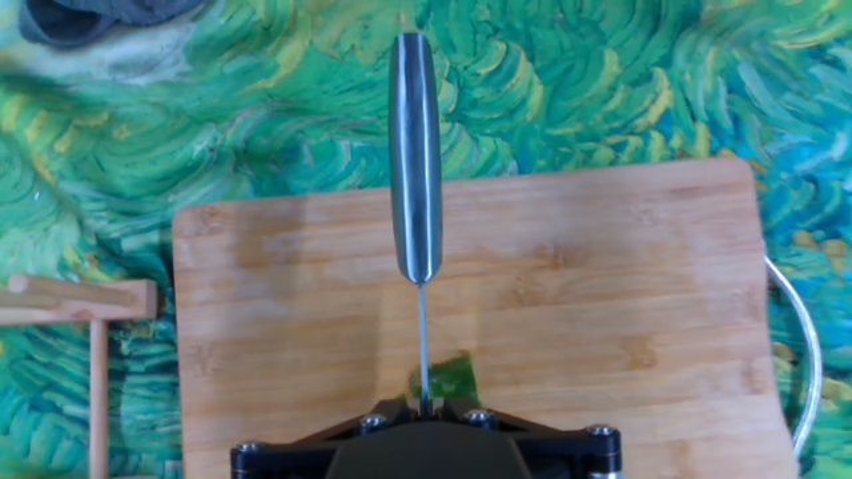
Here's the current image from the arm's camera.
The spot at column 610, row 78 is 0.0cm above the table.
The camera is 36.4cm above the table.
